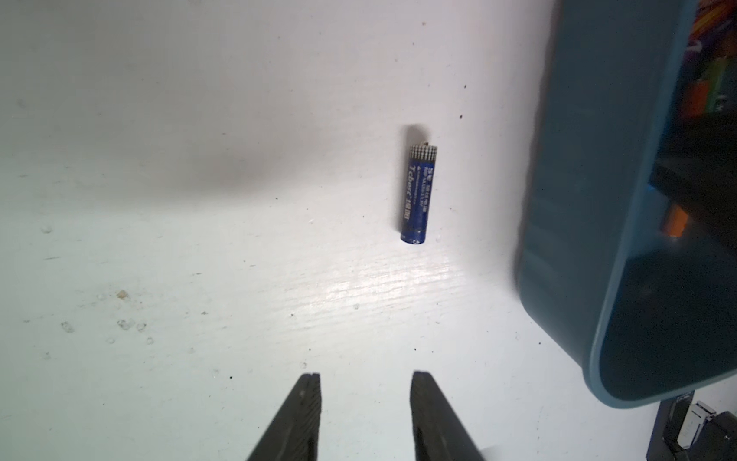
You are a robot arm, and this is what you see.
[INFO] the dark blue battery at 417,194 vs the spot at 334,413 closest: The dark blue battery at 417,194
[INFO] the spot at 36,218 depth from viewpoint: 11.9 cm
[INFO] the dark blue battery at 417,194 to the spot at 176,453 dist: 19.5 cm
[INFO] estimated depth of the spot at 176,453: 17.2 cm
